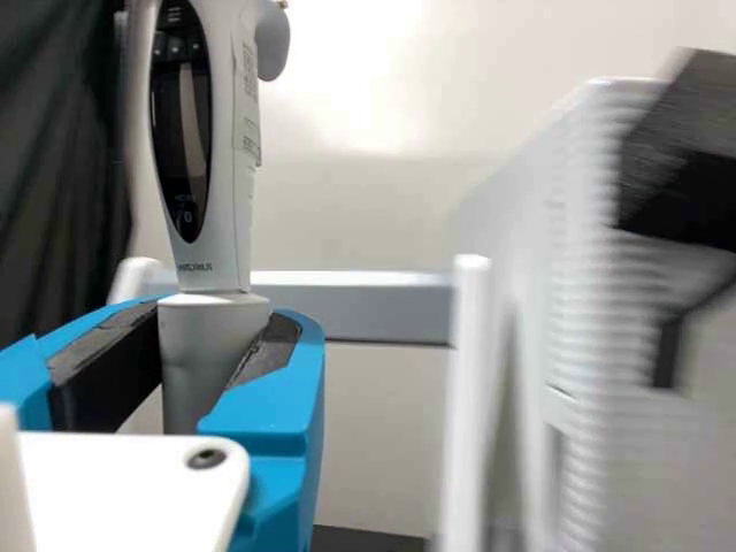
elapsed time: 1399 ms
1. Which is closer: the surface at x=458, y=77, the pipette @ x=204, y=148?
The pipette @ x=204, y=148
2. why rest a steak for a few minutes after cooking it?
Resting helps it hold on to its juices when you cut it.
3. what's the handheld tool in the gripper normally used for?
transferring measured amounts of liquid
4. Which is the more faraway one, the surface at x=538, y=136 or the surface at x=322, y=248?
The surface at x=322, y=248
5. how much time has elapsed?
1399 ms have elapsed.
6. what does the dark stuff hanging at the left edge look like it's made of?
fabric, like a curtain
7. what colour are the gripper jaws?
They're bright blue with dark pads on the inside.
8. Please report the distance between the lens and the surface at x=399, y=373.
39.1 in
